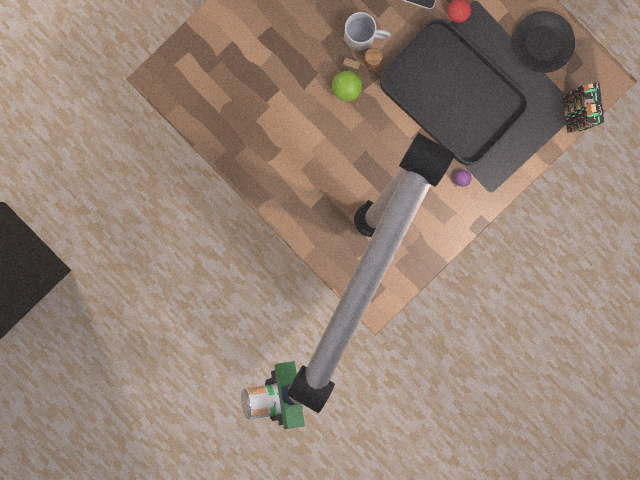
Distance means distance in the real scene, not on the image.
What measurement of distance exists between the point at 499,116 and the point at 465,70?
0.138m

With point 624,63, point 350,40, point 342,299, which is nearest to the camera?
point 342,299

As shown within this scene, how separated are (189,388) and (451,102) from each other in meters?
1.249

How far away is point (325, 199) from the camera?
7.301ft

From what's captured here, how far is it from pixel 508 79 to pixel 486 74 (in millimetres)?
61

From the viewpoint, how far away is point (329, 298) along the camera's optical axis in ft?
9.387

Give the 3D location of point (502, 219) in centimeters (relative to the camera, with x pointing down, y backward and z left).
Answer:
(-6.4, -286.0, -56.5)

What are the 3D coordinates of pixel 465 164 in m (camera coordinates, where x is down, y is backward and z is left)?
(-0.181, -2.212, -0.349)

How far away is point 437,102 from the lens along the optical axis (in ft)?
7.282

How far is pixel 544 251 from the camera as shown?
9.384ft

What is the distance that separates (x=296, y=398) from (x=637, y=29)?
1.824 metres

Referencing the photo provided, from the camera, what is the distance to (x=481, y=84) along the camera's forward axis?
7.281 feet

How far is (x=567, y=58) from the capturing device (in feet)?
7.245

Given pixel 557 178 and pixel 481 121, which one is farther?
pixel 557 178

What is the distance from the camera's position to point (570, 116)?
2.178 meters

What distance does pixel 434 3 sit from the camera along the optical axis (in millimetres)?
2214
